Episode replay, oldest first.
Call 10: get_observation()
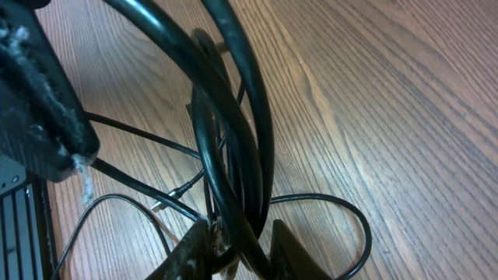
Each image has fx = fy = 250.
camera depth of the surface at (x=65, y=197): 12.8 inches.
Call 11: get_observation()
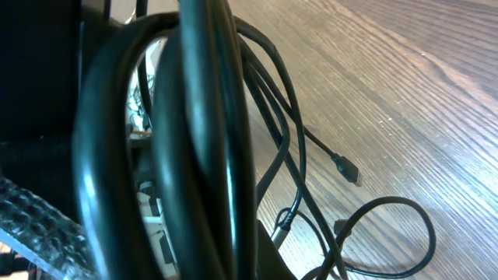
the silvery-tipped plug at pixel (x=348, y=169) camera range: 13.2 inches.
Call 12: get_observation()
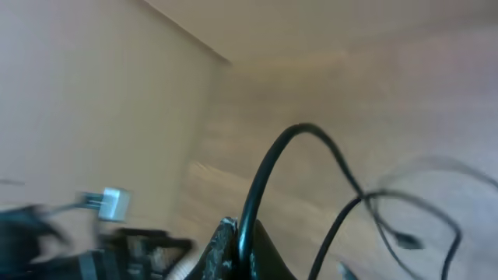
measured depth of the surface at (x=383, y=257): 16.4 inches.
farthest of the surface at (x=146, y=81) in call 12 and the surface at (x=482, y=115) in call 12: The surface at (x=146, y=81) in call 12.
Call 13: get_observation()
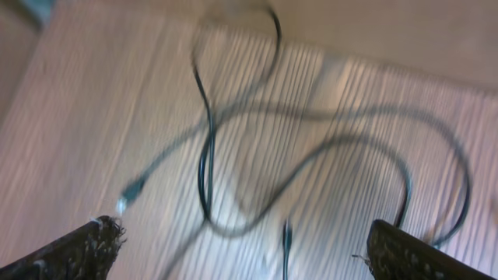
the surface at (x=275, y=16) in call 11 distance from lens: 19.8 inches.
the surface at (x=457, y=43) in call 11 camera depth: 11.4 inches.
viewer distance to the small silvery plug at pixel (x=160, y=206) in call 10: 11.4 inches.
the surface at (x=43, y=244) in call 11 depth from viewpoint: 2.9 inches.
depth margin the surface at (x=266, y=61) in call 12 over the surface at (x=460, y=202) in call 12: 17.1 inches.
